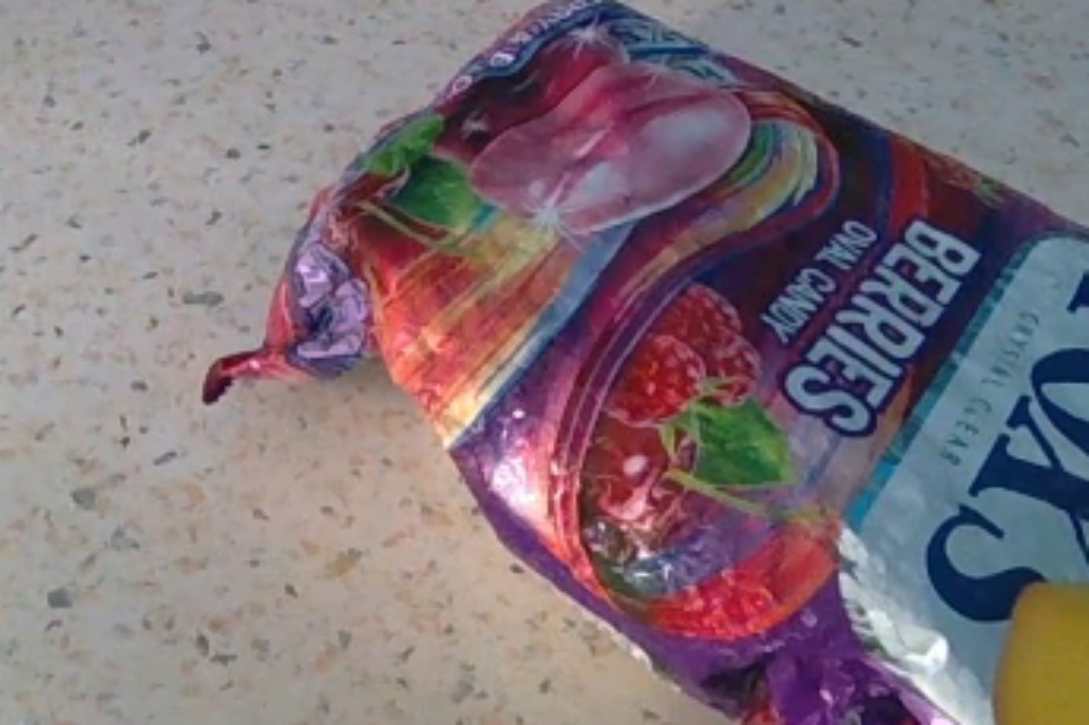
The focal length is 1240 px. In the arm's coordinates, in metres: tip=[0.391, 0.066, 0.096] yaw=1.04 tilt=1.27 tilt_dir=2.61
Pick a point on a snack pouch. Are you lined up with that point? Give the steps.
Snack pouch: at (799, 400)
Going straight down, the gripper lands: below the image
Gap right in the image: about 0.053 m
Gap up in the image: about 0.051 m
Image right, in the arm's axes = (cos(yaw), sin(yaw)) = (cos(1.04), sin(1.04)) = (0.506, 0.862)
Image up, in the arm's axes = (-sin(yaw), cos(yaw)) = (-0.862, 0.506)
Move = gap right * image right + gap up * image up = 0.053 * (0.506, 0.862) + 0.051 * (-0.862, 0.506) = (-0.017, 0.071) m
Target = tip + move = (0.391, 0.066) + (-0.017, 0.071) = (0.374, 0.137) m
Distance to move = sqrt((-0.017)^2 + 0.071^2) = 0.073 m
Lined up (within 0.02 m)? 0.073 >= 0.02, so no
